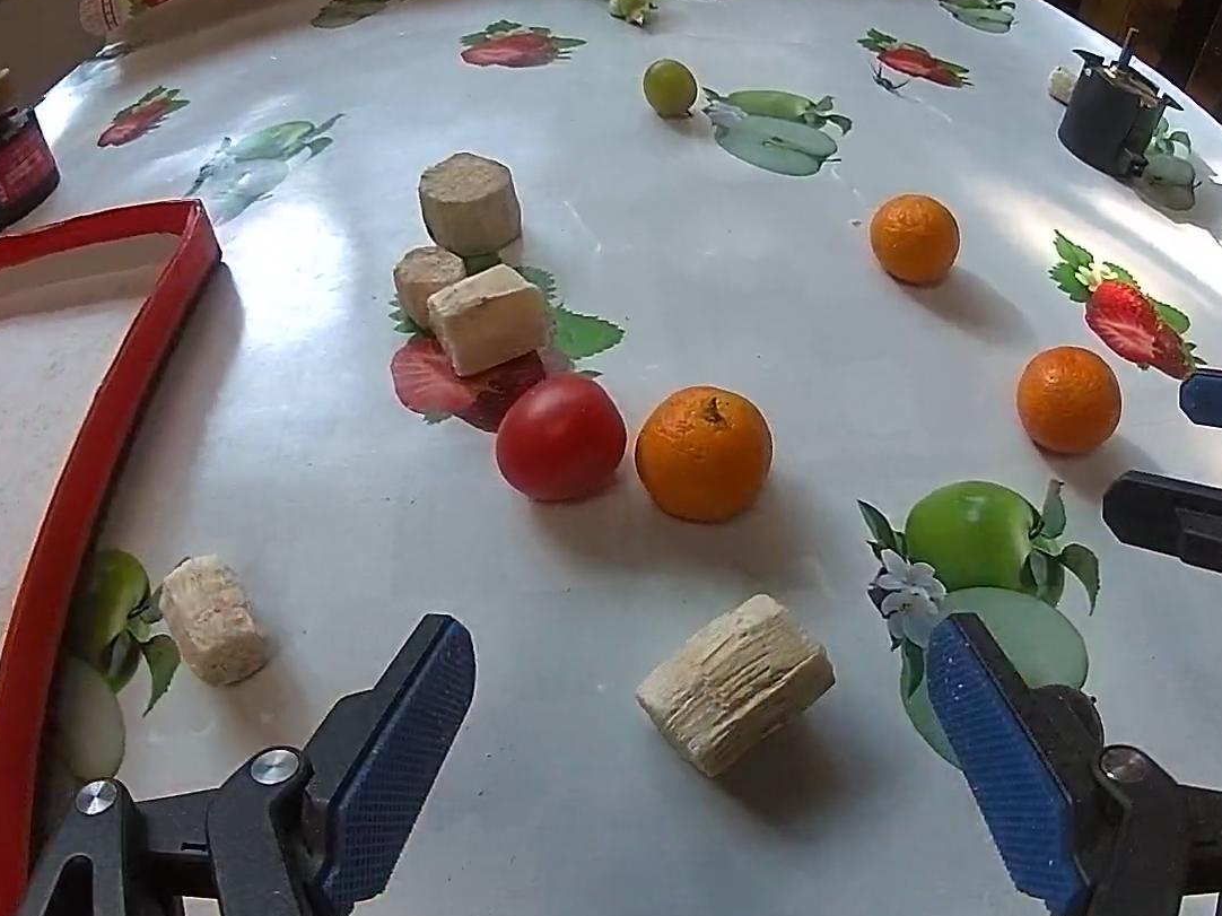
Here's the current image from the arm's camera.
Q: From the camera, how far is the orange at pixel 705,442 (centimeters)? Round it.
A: 17
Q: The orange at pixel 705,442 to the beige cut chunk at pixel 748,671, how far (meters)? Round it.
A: 0.06
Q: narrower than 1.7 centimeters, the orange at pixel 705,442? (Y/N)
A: N
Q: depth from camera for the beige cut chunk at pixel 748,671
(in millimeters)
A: 137
